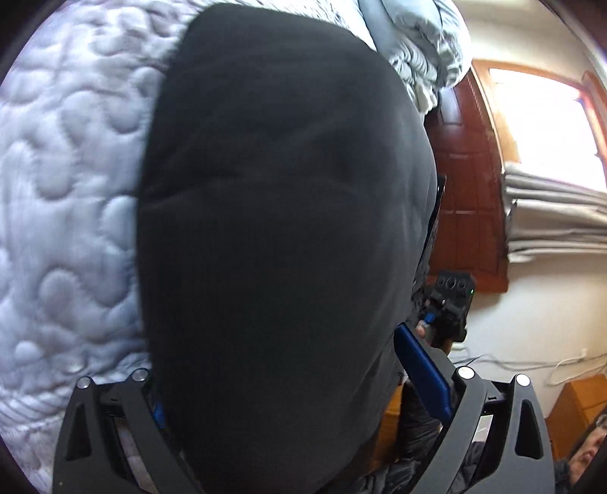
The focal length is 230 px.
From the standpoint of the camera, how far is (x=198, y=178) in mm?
62

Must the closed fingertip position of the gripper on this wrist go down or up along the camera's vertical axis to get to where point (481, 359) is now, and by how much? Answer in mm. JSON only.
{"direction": "down", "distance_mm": 643}

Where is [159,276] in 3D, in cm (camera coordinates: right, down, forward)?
(-4.4, 0.6, 6.2)

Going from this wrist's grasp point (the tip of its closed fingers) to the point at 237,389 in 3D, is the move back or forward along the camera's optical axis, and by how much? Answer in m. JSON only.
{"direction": "back", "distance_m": 0.064}

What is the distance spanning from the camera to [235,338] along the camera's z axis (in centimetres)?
6.6

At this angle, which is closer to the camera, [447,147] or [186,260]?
[186,260]

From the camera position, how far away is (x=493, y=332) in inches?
42.19

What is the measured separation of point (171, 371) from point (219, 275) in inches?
1.54

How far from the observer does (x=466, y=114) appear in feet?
3.16

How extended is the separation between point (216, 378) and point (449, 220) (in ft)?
4.42

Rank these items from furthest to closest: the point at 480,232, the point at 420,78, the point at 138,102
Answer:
1. the point at 480,232
2. the point at 420,78
3. the point at 138,102

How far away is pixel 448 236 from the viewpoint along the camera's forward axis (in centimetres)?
110.0

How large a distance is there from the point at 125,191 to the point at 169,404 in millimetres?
78

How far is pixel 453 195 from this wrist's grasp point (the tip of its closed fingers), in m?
1.31

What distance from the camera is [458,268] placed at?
3.558 feet

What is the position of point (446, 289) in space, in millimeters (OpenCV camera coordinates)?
(240, 53, 334)

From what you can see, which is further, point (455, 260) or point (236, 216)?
point (455, 260)

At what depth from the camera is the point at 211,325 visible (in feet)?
0.21

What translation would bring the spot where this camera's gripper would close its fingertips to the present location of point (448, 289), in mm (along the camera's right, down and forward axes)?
(244, 17, 202)

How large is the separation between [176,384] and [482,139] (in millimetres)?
1617

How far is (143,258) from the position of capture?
0.06m

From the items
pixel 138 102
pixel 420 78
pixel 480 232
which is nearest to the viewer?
pixel 138 102

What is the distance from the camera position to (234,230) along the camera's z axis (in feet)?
0.21

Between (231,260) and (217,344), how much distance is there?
1.05 inches

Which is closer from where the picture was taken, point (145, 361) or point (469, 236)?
point (145, 361)

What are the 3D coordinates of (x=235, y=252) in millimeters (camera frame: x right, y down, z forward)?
(-19, -1, 64)

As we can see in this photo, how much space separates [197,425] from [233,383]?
0.03 m
